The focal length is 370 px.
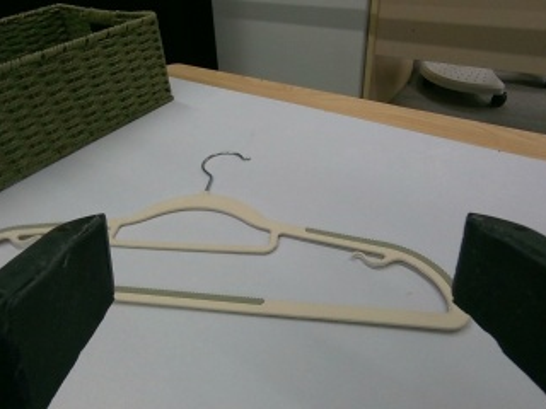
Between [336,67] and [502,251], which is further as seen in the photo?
[336,67]

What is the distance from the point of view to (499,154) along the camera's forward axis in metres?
0.387

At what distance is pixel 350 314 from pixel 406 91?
74.59 inches

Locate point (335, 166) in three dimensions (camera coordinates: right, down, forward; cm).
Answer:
(6.4, -4.0, 39.1)

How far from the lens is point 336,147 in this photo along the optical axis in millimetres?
418

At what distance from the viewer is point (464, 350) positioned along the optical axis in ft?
0.756

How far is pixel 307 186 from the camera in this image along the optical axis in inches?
14.42

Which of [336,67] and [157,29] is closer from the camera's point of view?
[157,29]

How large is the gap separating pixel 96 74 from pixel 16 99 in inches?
3.85

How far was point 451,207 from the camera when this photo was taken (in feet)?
1.083

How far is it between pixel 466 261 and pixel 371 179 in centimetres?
28.3

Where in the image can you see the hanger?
(229, 212)

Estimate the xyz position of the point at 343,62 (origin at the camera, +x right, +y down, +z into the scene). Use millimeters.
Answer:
(285, -579, 1525)

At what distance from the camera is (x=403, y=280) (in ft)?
0.895

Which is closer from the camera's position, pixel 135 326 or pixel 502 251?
pixel 502 251

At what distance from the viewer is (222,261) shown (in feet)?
0.971

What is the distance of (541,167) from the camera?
366 millimetres

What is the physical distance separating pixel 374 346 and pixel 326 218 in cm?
12.2
